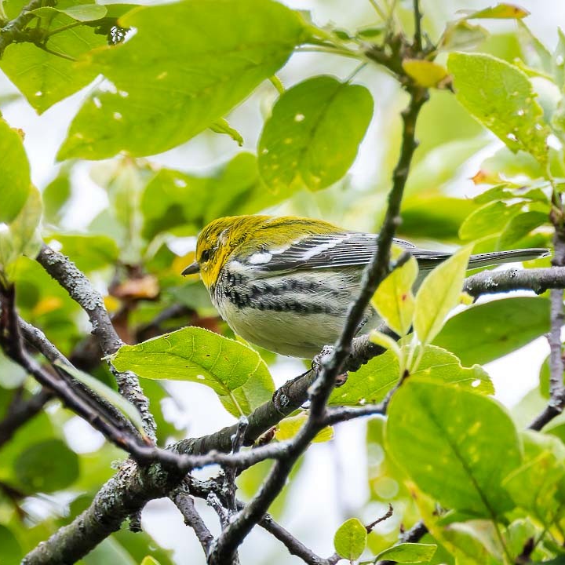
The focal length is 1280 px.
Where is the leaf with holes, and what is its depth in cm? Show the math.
Location: (391, 376)
Edge pixels: (333, 391), (484, 369)
Size in pixels = sqrt((484 - 333)**2 + (391 - 369)**2) = 153 px
Physical size ~ 5.2 cm
Distance = focal length * physical size / size in pixels = 1280 * 5.2 / 153 = 43.5 cm
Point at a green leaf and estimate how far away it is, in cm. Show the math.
Location: (202, 366)
Edge pixels: (124, 345), (271, 383)
Size in pixels = sqrt((271 - 124)**2 + (383 - 345)**2) = 152 px
Physical size ~ 5.0 cm
Distance = focal length * physical size / size in pixels = 1280 * 5.0 / 152 = 42.1 cm
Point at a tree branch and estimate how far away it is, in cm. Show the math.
Location: (331, 353)
Edge pixels: (230, 561), (416, 1)
Size in pixels = sqrt((416 - 230)**2 + (561 - 1)**2) = 590 px
Physical size ~ 16.3 cm
Distance = focal length * physical size / size in pixels = 1280 * 16.3 / 590 = 35.4 cm
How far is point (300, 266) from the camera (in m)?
0.631
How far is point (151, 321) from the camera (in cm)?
63.1
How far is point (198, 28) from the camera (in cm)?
34.9
